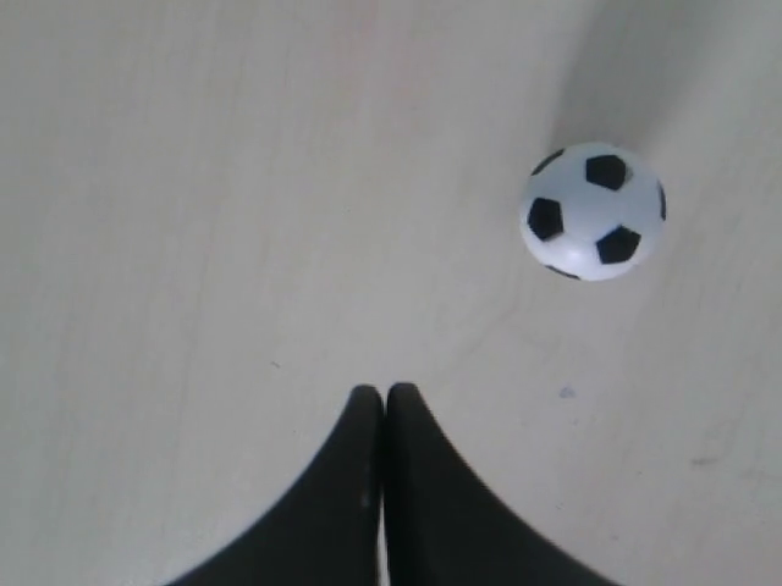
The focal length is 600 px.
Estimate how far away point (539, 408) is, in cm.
19.6
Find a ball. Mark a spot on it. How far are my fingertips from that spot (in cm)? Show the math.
Where the fingertips would meet: at (386, 428), depth ≈ 12.0 cm
Ball: at (593, 206), depth ≈ 14.1 cm
Ahead = object depth - fingertip depth = 14.1 - 12.0 = 2.1 cm
Right of the fingertips ≈ 4.8 cm
Down from the fingertips ≈ -4.6 cm
Straight-line distance = √(ahead² + right² + down²) = √(2.1² + 4.8² + (-4.6)²) = 7.0 cm
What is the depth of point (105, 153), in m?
0.177
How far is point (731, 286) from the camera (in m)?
0.181
